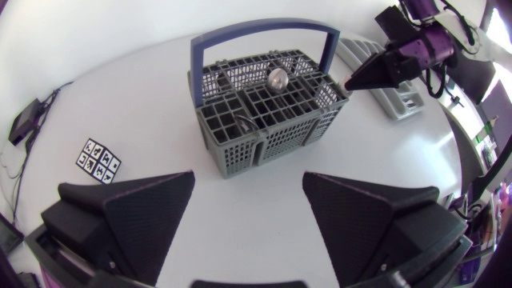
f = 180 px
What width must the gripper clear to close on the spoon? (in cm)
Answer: 3.3
